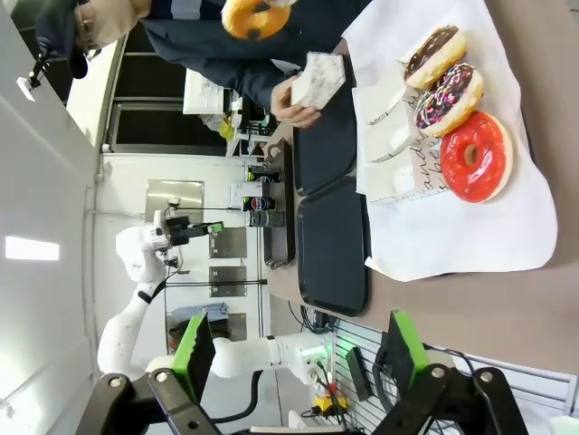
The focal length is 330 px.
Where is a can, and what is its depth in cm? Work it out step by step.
Pixel: (262, 174)
Edge pixels: (245, 173), (281, 175)
Span in the image = sqrt((281 - 245)^2 + (175 - 173)^2) = 36 px
Real span ≈ 11.6 cm
Distance = focal length * real span / span in the image = 330 * 11.6 / 36 = 106.3 cm
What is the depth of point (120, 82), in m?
3.433
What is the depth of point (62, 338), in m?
2.309
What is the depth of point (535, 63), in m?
0.236
